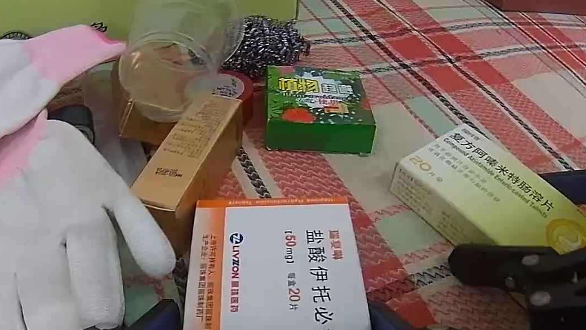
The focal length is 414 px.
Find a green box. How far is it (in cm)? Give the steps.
Pixel: (320, 112)
Edges: (265, 107), (373, 114)
Span in the image = √((373 - 265)² + (114 - 107)²) = 108 px
Physical span ≈ 6.1 cm
Distance = focal length · physical span / span in the image = 414 · 6.1 / 108 = 23.4 cm
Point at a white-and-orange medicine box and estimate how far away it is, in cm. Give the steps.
Pixel: (278, 304)
Edges: (183, 313), (368, 315)
Span in the image = √((368 - 183)² + (315 - 313)²) = 185 px
Physical span ≈ 6.2 cm
Distance = focal length · physical span / span in the image = 414 · 6.2 / 185 = 13.9 cm
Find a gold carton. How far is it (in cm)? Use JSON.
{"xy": [189, 165], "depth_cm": 17.7}
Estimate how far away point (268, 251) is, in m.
0.15
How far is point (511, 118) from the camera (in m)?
0.27
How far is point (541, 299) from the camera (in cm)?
10.7
